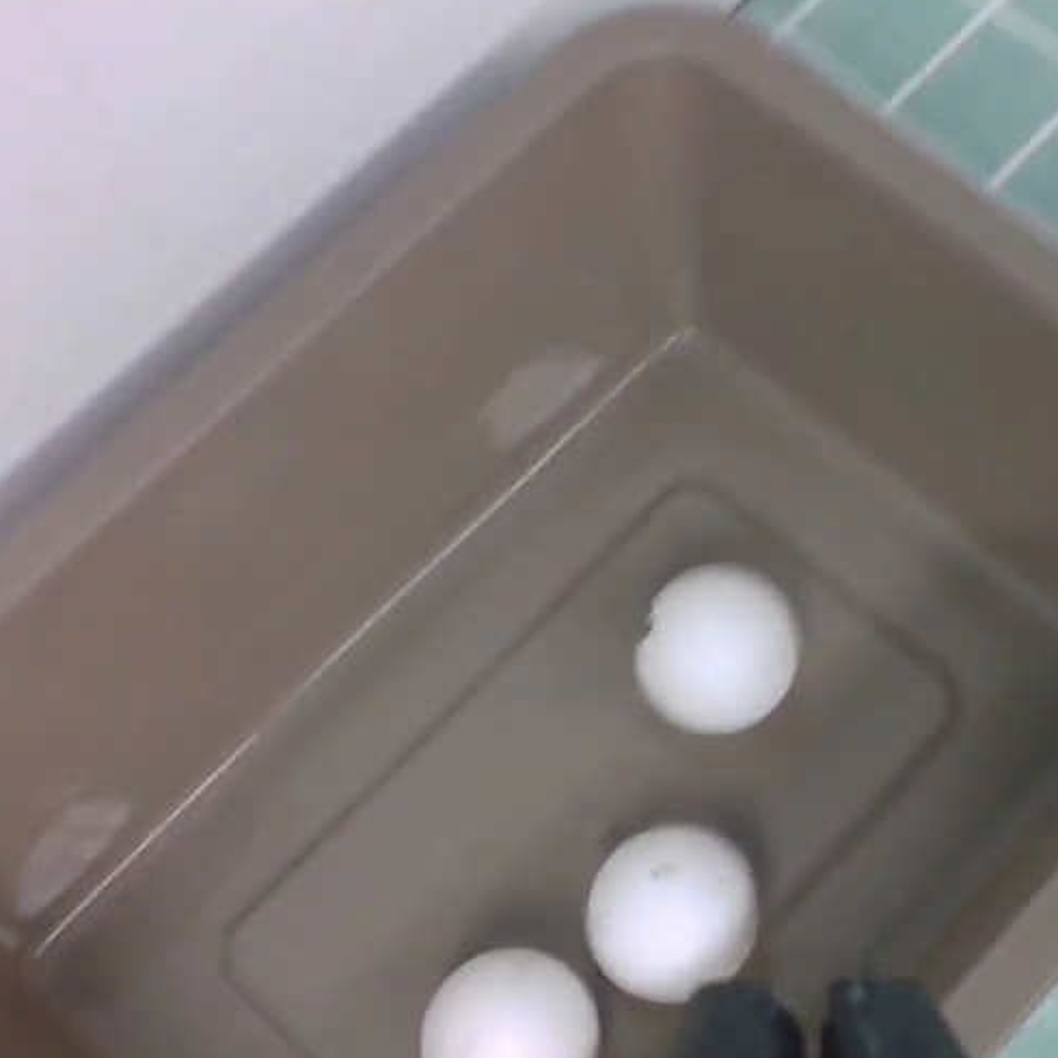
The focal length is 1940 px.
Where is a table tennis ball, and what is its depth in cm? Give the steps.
Position in the image: (508, 1037)
Edges: (422, 1039), (597, 1039)
Size in the image = 597 − 422 = 175 px
True size ≈ 3.9 cm
Distance = focal length × true size ÷ size in the image = 1940 × 3.9 ÷ 175 = 43.2 cm
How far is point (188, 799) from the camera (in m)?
0.482
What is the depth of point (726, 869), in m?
0.448
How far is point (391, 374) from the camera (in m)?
0.448
